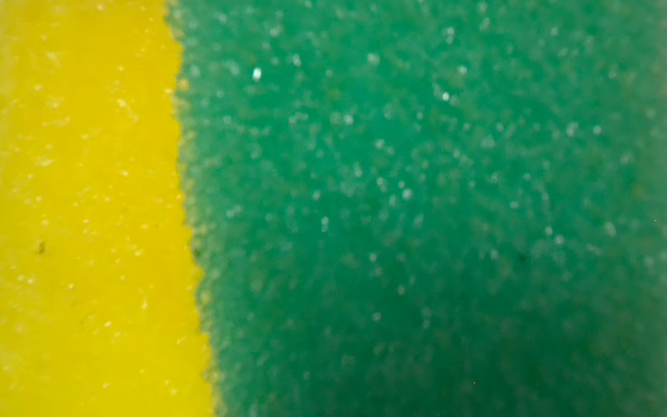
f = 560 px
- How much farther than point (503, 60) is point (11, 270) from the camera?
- 3.3 inches farther.
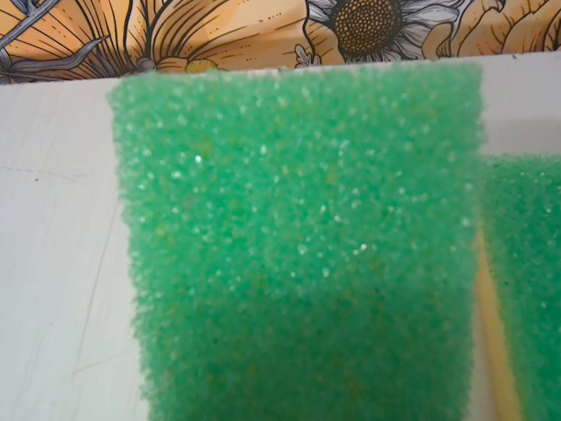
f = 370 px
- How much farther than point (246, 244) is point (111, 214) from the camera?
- 3.8 inches farther.
